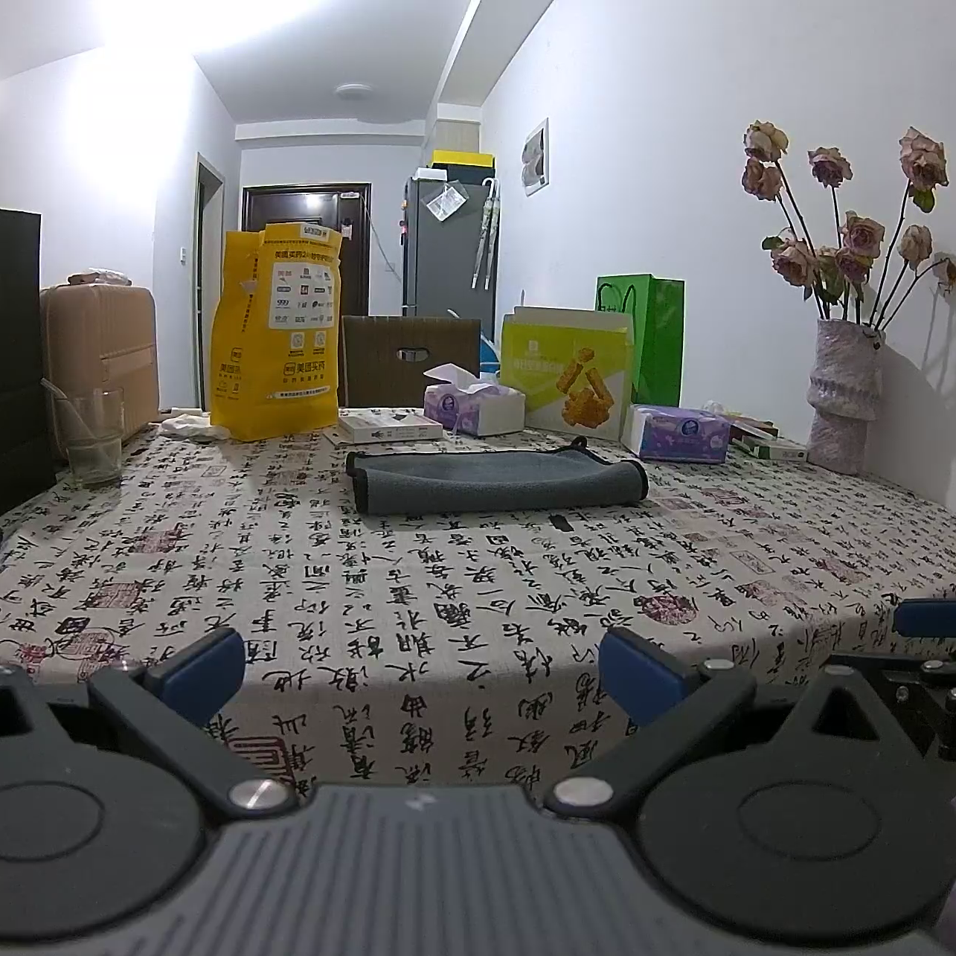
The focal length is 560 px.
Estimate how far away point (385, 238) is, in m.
4.571
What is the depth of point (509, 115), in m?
2.645
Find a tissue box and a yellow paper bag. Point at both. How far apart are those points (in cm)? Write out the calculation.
Tissue box: pixel (473, 408), depth ~ 77.8 cm
Yellow paper bag: pixel (275, 374), depth ~ 72.8 cm
Difference in the image plane ~ 27.5 cm
Depth difference = 77.8 - 72.8 = 5.0 cm
Straight-line distance = sqrt(difference in the image plane**2 + depth difference**2) = sqrt(27.5**2 + 5.0**2) = 28.0 cm
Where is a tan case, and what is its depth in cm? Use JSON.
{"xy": [97, 330], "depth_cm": 57.9}
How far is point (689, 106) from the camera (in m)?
1.077
